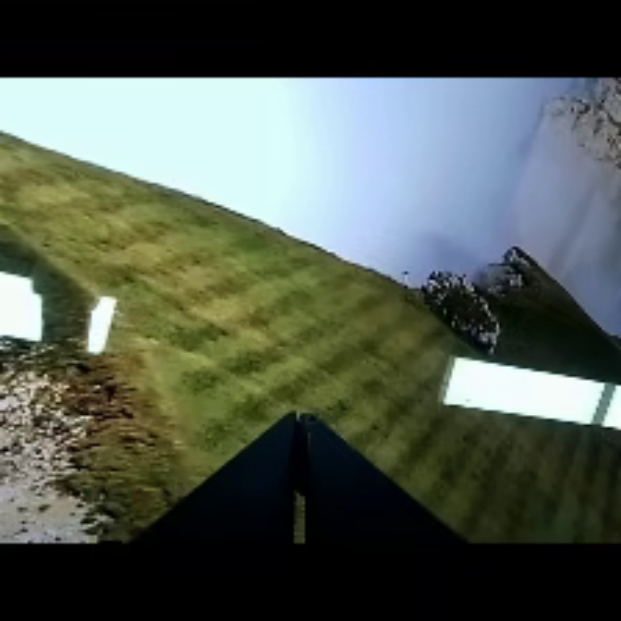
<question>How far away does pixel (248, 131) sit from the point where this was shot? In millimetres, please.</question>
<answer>Roughly 414 mm</answer>
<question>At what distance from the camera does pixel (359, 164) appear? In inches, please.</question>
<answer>Roughly 17.4 in</answer>
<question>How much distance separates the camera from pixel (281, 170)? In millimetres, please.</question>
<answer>Roughly 426 mm</answer>
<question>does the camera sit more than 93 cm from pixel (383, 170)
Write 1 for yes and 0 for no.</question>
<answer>0</answer>
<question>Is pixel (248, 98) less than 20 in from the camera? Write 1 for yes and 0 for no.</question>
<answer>1</answer>
